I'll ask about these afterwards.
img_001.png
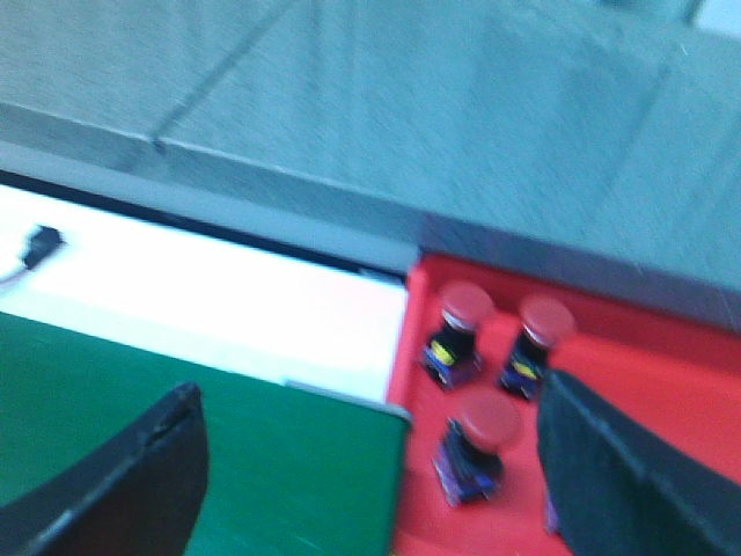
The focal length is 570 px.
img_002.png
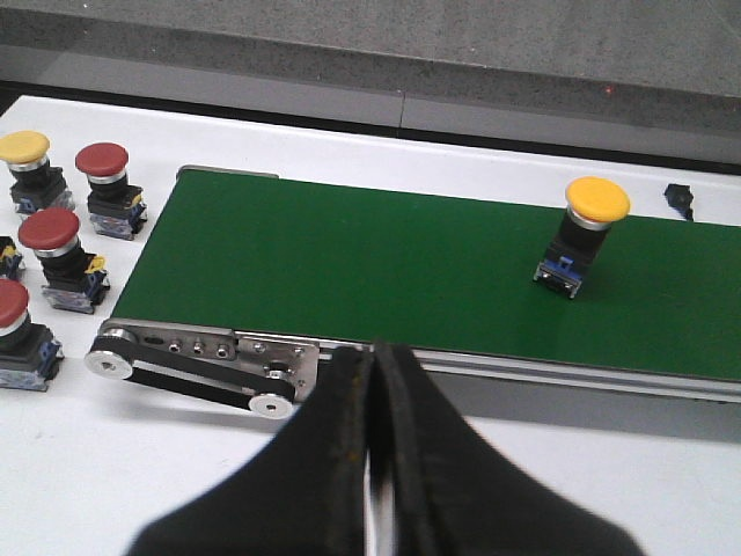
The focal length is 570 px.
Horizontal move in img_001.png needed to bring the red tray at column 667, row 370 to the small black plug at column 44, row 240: left.
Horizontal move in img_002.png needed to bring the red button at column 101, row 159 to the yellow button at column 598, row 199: right.
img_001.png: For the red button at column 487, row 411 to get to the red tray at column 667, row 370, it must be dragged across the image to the right.
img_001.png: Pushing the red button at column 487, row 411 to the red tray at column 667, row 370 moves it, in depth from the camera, farther
